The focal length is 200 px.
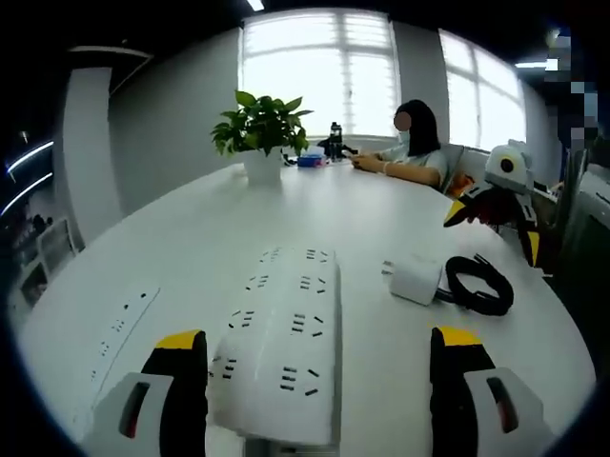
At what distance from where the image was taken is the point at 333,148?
1087 millimetres

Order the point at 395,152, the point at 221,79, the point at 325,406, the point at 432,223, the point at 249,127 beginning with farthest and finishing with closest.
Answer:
the point at 221,79
the point at 395,152
the point at 249,127
the point at 432,223
the point at 325,406

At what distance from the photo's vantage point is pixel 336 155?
1.106 meters

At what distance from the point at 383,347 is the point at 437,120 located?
2.490m

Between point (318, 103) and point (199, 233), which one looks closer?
point (199, 233)

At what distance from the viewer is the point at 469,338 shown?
0.074 metres

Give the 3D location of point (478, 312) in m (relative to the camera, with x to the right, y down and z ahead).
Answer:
(0.159, 0.071, 0.137)

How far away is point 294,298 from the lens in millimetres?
155

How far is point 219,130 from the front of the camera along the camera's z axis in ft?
2.040

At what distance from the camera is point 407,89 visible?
5.096 ft

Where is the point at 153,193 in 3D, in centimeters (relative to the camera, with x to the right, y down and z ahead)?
(-223.7, -64.5, 211.2)

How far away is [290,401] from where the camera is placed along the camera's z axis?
8.6cm

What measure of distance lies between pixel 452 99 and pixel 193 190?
2718 millimetres

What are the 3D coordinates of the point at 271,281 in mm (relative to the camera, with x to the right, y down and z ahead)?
(-39, 37, 176)

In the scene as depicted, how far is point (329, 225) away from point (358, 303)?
0.591 feet

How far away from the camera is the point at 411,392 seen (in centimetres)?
10.0

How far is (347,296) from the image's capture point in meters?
0.195

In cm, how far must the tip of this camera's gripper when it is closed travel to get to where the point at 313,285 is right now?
4.8

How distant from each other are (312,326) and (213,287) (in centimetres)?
14.3

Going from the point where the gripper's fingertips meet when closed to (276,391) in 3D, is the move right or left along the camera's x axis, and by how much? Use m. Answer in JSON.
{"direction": "left", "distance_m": 0.019}

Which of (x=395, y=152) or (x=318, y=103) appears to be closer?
(x=395, y=152)

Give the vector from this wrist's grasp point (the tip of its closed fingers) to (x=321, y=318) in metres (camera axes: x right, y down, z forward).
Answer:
(0.008, 0.007, 0.017)

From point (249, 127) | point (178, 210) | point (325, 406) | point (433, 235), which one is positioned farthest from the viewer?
point (249, 127)

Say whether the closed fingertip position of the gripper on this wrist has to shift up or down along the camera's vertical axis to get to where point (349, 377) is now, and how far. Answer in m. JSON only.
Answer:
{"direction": "down", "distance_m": 0.049}

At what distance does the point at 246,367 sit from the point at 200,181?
105.8 centimetres

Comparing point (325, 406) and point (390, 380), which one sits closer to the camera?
point (325, 406)

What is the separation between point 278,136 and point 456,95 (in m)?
2.450
